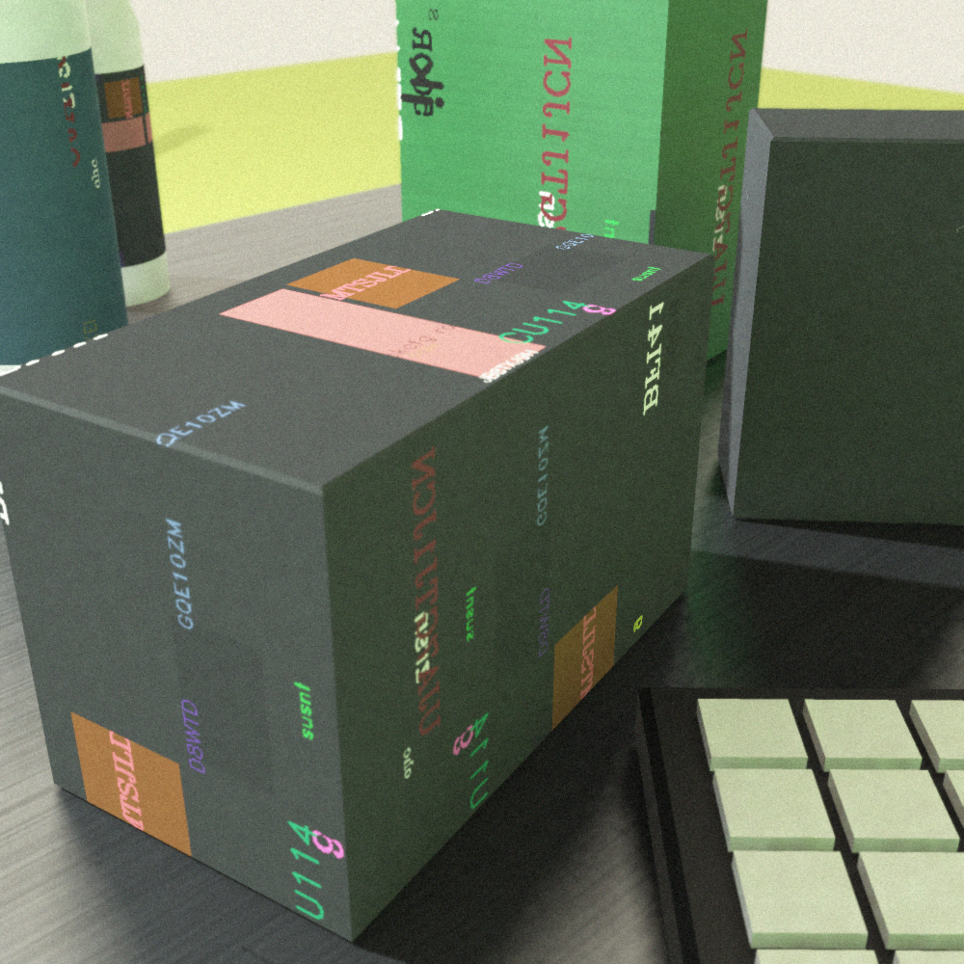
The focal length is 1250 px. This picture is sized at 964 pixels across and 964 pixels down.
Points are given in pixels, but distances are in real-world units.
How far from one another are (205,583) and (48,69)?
0.226 metres

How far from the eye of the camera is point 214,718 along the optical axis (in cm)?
19.1

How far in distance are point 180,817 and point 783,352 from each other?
0.174 m

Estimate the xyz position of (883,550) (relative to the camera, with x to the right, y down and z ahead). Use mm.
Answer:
(98, 17, 304)

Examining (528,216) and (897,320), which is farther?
(528,216)

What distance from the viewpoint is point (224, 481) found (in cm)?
16.8

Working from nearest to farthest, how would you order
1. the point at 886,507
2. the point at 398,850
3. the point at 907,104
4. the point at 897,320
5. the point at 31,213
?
1. the point at 398,850
2. the point at 897,320
3. the point at 886,507
4. the point at 31,213
5. the point at 907,104

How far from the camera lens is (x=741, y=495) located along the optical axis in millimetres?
315

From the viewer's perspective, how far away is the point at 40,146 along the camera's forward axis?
0.351 metres

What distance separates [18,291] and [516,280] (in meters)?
0.192

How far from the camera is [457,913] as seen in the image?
200mm

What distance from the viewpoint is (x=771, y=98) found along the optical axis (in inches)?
185.23

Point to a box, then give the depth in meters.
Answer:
[352, 539], 0.166 meters

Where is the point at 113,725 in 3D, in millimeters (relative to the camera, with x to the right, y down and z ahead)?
(-61, 41, 208)

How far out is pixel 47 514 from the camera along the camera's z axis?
0.194 m

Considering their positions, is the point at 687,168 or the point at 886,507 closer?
the point at 886,507

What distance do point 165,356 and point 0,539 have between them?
13.3cm

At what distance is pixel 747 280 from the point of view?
30.3 centimetres
